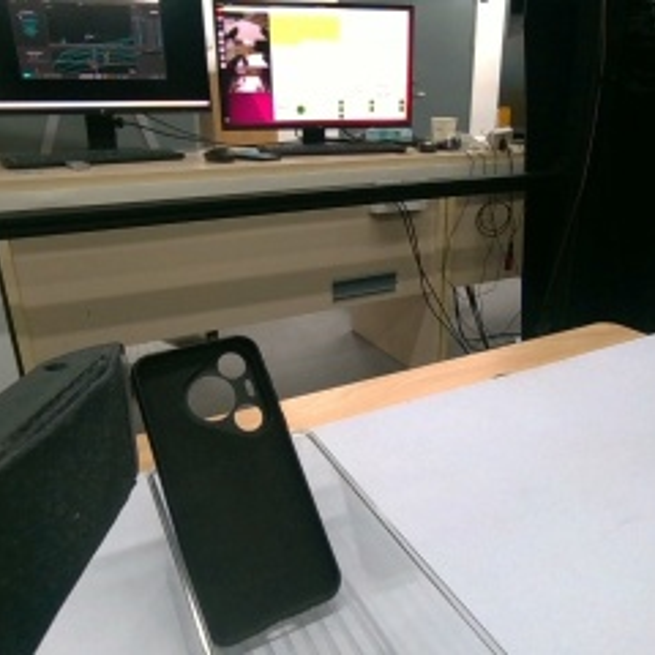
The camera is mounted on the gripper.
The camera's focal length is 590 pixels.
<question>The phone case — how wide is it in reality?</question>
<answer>roughly 7.8 centimeters</answer>
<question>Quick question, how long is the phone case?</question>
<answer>Maybe 16.7 centimeters.</answer>
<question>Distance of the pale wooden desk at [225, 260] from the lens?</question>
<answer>About 150.2 centimeters.</answer>
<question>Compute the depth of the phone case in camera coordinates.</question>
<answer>33.9 centimeters.</answer>
